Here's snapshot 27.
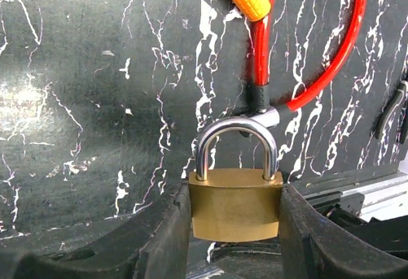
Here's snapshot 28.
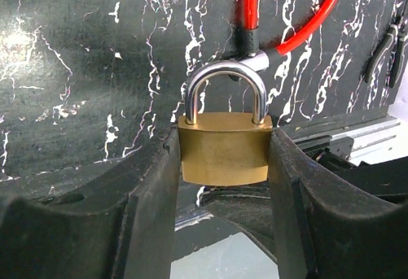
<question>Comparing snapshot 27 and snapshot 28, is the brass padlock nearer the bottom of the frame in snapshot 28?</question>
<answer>No.</answer>
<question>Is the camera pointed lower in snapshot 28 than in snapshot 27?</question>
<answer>Yes.</answer>
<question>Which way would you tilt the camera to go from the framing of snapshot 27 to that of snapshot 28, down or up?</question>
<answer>Down.</answer>
